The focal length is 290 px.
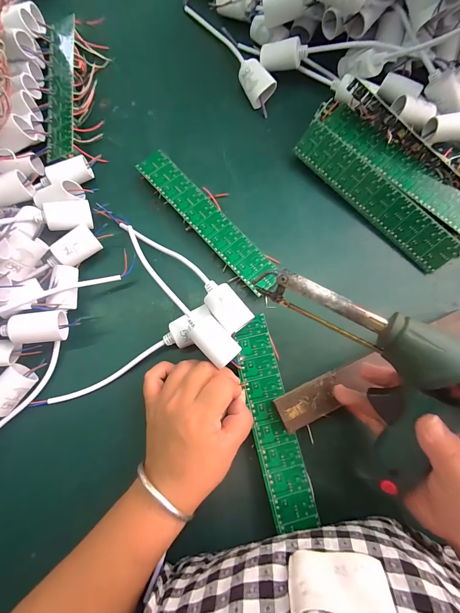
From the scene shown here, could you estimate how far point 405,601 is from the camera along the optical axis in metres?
0.162

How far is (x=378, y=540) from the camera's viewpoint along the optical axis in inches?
7.74

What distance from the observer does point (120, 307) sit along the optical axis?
0.997 ft

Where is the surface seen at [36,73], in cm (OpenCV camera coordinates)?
(-23.6, -28.4, 34.8)

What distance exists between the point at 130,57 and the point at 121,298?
0.314m

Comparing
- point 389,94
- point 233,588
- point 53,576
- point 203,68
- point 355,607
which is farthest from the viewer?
point 203,68

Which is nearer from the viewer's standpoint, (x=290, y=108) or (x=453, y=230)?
(x=453, y=230)

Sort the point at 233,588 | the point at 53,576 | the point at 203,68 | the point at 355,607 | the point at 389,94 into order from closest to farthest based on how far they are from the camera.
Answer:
1. the point at 355,607
2. the point at 233,588
3. the point at 53,576
4. the point at 389,94
5. the point at 203,68

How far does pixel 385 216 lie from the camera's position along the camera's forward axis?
0.309 meters

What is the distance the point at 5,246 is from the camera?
0.843ft

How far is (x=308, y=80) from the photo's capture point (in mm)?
348

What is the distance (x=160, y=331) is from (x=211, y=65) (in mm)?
342

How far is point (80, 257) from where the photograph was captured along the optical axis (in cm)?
29.7

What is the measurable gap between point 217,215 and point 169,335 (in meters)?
0.139

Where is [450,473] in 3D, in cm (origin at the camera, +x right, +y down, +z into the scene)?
(13.9, 10.5, 18.0)

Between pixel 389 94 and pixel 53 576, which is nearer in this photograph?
pixel 53 576

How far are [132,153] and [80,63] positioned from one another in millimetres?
129

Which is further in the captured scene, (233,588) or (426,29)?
(426,29)

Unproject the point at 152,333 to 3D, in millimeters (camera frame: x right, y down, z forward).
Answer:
(-79, 27, 293)

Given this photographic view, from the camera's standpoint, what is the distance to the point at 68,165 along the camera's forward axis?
1.019 feet

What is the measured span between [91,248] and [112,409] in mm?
175

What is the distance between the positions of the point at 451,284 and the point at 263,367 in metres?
0.223

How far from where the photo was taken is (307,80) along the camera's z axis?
0.348 metres
